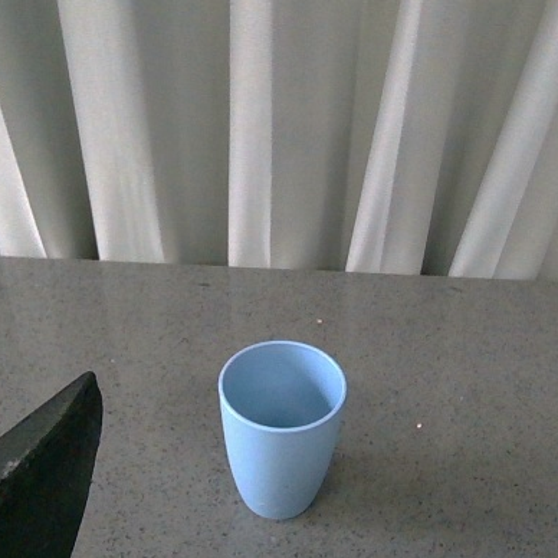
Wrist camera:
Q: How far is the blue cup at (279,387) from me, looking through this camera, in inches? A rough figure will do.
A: 16 inches
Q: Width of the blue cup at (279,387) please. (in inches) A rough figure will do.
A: 3 inches
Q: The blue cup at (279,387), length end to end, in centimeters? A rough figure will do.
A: 12 centimeters
